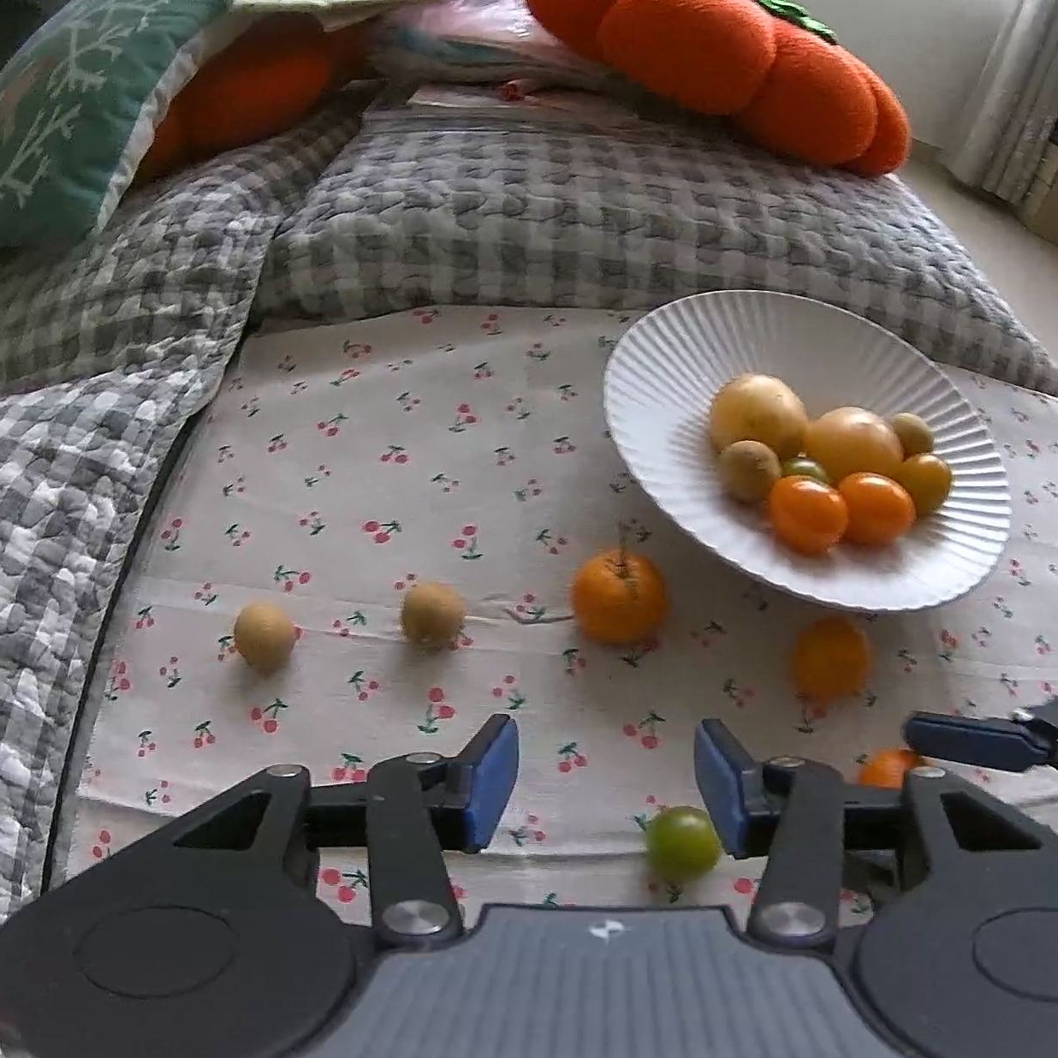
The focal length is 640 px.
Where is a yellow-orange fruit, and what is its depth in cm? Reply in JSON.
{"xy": [831, 657], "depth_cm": 24.9}
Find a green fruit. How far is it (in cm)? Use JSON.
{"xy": [681, 844], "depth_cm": 20.6}
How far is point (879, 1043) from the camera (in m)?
0.041
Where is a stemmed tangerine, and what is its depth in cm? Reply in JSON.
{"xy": [619, 597], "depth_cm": 24.7}
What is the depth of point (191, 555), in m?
0.261
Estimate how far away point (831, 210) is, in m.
0.380
